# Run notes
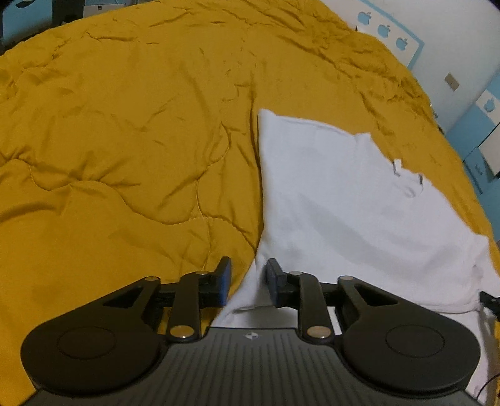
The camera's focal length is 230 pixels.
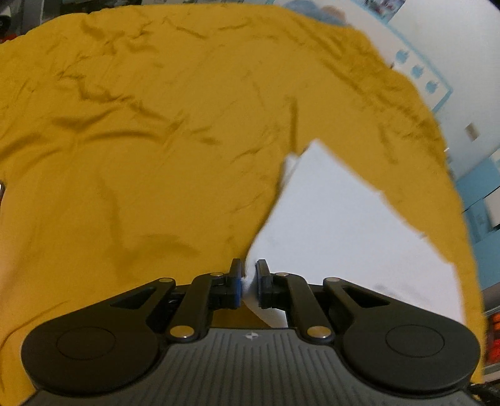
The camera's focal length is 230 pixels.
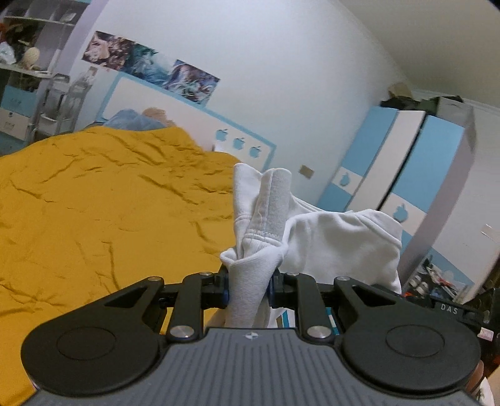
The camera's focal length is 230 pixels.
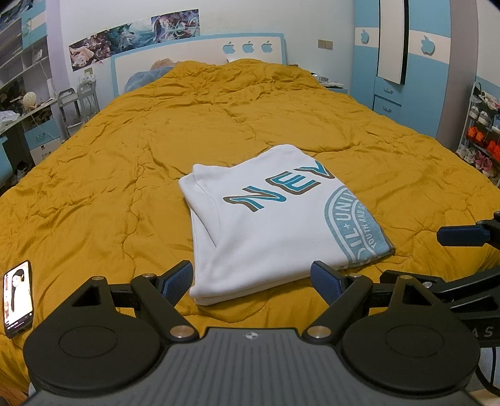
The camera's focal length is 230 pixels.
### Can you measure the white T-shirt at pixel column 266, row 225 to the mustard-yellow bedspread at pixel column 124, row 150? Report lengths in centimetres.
57.8cm.

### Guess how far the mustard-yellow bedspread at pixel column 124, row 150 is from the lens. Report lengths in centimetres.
63.6cm.

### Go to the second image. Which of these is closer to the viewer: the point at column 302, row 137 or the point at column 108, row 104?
The point at column 108, row 104.

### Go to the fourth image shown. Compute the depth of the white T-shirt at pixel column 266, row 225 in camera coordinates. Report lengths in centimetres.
28.5cm.

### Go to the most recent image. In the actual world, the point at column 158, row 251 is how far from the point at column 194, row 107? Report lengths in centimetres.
93.2cm.

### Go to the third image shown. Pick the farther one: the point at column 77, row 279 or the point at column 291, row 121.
The point at column 291, row 121.

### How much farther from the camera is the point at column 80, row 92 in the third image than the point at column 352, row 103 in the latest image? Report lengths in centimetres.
24.4cm.

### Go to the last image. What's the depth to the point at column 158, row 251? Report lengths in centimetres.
29.6cm.

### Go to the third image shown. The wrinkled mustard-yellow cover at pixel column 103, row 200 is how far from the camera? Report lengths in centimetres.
65.1cm.

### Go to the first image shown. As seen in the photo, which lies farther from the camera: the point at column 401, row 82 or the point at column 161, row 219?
The point at column 401, row 82.

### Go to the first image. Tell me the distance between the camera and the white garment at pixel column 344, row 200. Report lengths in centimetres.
23.3cm.

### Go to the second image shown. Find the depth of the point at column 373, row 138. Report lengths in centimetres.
55.0cm.

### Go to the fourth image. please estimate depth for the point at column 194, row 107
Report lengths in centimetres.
103.3cm.

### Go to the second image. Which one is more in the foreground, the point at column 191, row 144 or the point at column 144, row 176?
The point at column 144, row 176.

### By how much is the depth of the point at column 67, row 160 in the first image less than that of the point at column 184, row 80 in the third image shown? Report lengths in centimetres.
153.8cm.

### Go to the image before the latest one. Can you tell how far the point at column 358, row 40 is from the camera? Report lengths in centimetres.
185.1cm.

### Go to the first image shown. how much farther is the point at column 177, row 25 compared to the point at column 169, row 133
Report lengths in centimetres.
22.8cm.

